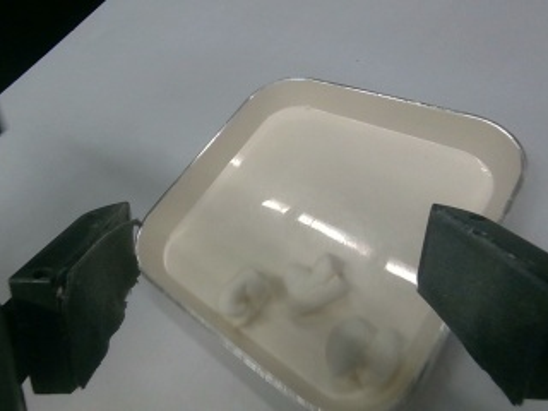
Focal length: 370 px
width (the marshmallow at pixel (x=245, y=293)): 2.4cm.
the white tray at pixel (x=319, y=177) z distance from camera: 20.6cm.
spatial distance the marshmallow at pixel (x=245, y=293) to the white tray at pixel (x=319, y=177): 8.0cm.
